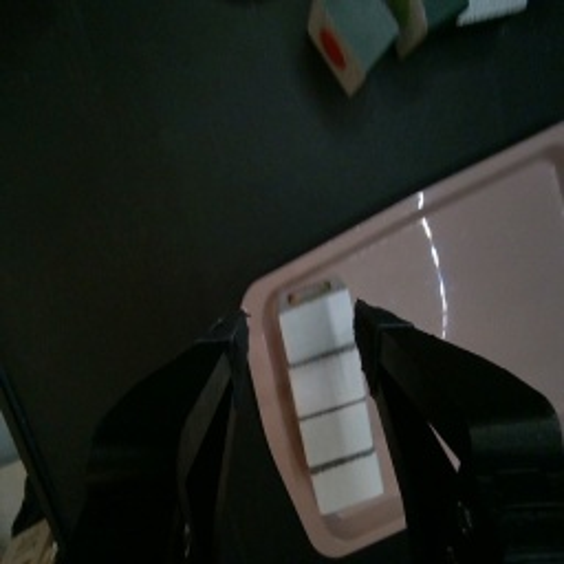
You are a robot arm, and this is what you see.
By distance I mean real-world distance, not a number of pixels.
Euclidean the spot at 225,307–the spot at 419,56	18 cm
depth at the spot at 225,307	25 cm
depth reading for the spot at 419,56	23 cm
